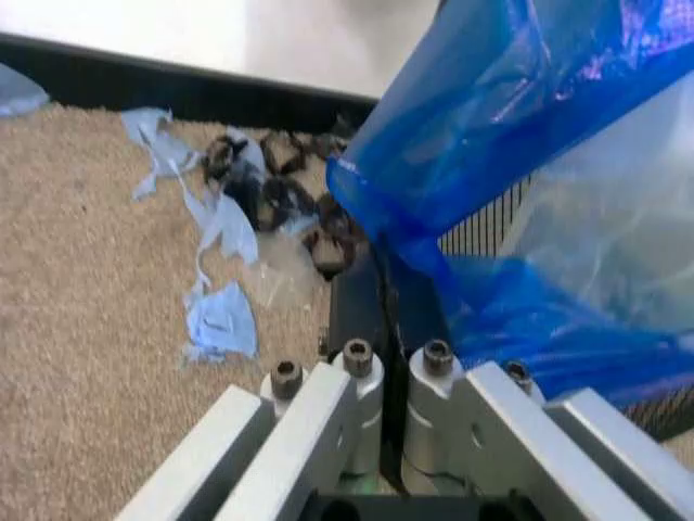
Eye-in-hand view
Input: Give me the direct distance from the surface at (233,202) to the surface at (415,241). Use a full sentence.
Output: The distance from the surface at (233,202) to the surface at (415,241) is 24.4 centimetres.
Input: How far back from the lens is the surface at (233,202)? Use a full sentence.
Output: The estimated depth of the surface at (233,202) from the camera is 32.5 centimetres.
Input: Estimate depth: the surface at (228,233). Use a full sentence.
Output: The camera's distance to the surface at (228,233) comes out to 32.9 centimetres.
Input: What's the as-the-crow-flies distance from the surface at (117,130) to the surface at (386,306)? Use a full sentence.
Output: The 3D distance between the surface at (117,130) and the surface at (386,306) comes to 38.2 centimetres.
